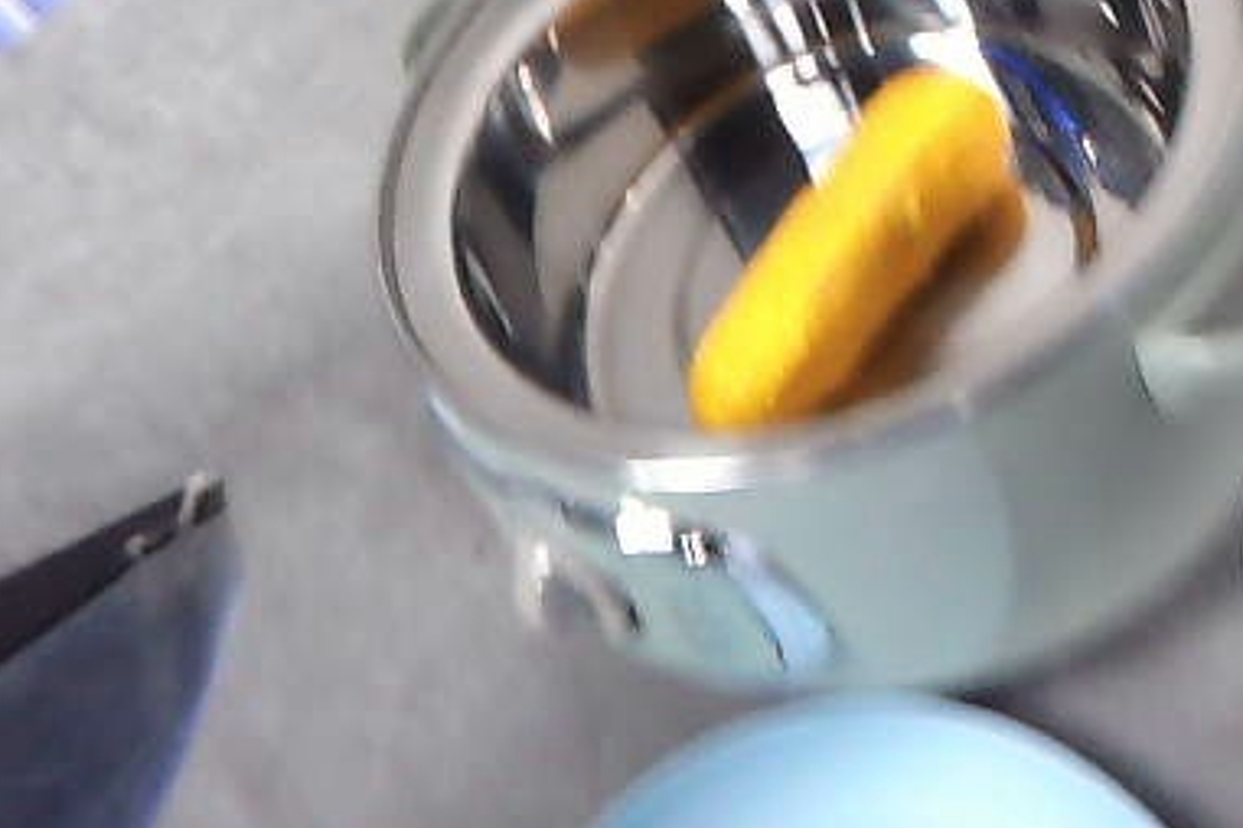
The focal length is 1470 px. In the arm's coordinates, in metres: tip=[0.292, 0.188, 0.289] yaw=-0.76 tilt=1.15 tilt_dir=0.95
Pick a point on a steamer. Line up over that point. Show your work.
Steamer: at (895, 278)
Spot straight below the gripper: below the picture
Gap right in the picture ≈ -0.015 m
Gap up in the picture ≈ 0.199 m
Picture right, in the arm's axes = (cos(yaw), sin(yaw)) = (cos(-0.76), sin(-0.76)) = (0.725, -0.689)
Picture up, in the arm's axes = (-sin(yaw), cos(yaw)) = (0.689, 0.725)
Move = gap right × picture right + gap up × picture up = -0.015 × (0.725, -0.689) + 0.199 × (0.689, 0.725) = (0.126, 0.155) m
New position = tip + move = (0.292, 0.188) + (0.126, 0.155) = (0.418, 0.343) m
Length of the move = √(0.126² + 0.155²) = 0.200 m
Already lined up (within 0.02 m)? 0.200 ≥ 0.02, so no
